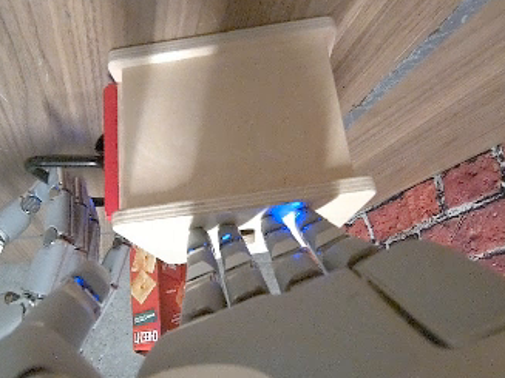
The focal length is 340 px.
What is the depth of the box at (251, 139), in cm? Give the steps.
Physical span ≈ 12.5 cm
Edge pixels: (117, 161), (343, 125)
Span in pixels = sqrt((343 - 117)^2 + (161 - 125)^2) = 229 px
Depth = focal length * physical span / span in pixels = 340 * 12.5 / 229 = 18.6 cm
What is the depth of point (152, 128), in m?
0.20
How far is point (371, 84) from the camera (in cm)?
28.5
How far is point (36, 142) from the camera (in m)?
0.32
